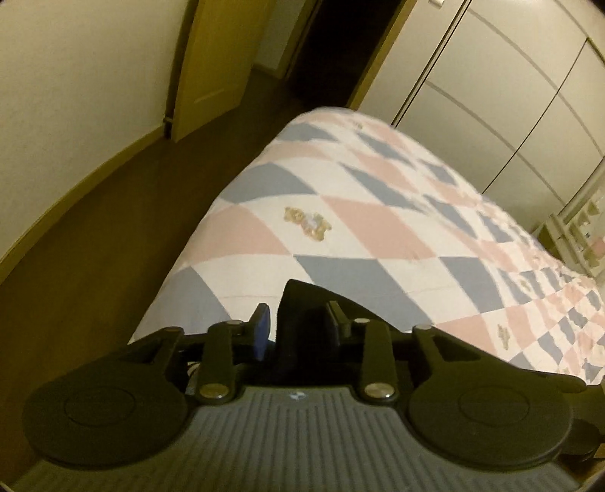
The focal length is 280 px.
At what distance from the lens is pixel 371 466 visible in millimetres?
37

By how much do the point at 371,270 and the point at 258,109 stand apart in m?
2.074

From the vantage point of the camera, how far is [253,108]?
6.898ft

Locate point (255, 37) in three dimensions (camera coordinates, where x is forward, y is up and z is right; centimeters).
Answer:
(153.4, 138.3, -28.8)

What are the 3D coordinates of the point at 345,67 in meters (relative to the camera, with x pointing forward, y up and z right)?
(2.410, 1.744, 0.471)

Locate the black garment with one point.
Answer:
(298,299)

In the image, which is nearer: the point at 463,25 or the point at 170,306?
the point at 170,306

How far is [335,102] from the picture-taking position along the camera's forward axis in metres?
2.646

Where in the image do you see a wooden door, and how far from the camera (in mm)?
(211,68), 1354 mm

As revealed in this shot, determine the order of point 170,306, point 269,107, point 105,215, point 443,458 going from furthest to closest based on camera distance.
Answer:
point 269,107 > point 105,215 > point 170,306 > point 443,458

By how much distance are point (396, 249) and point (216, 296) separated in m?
0.310

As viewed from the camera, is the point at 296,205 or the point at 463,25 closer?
the point at 296,205

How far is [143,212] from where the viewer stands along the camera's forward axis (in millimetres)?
1097

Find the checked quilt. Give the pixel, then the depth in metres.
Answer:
[378, 234], 0.474 metres

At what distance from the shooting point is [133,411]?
0.046 meters

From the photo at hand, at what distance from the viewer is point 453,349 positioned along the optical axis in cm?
7.6

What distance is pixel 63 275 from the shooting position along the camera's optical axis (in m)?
0.764

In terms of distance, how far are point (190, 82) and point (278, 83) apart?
67.92 inches

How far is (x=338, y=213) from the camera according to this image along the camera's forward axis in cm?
47.4

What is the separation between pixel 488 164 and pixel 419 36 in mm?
1082
